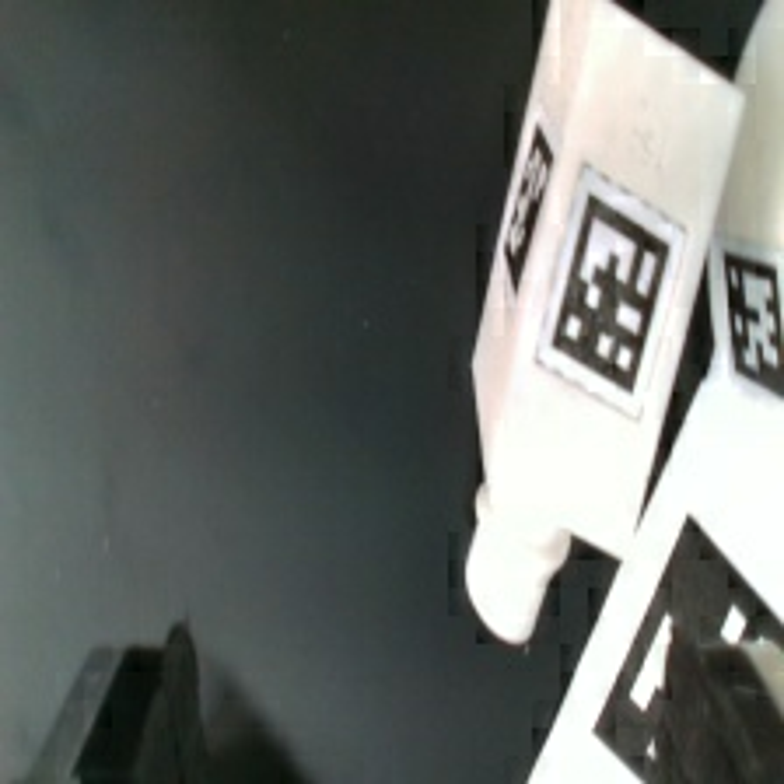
Could you tell me the width of the square black-and-white tag @ (617,260) (inches)? Round it.

1 in

